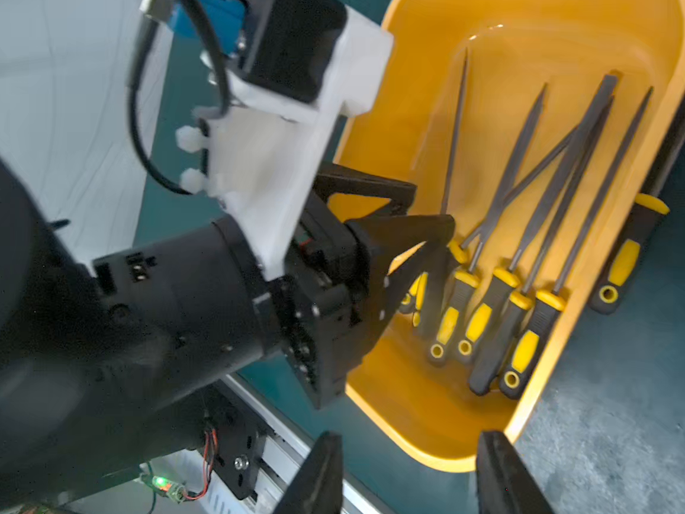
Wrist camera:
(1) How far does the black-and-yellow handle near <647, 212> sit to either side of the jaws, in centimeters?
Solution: Right by 13.5 cm
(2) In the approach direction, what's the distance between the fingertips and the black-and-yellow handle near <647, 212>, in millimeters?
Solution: About 132 mm
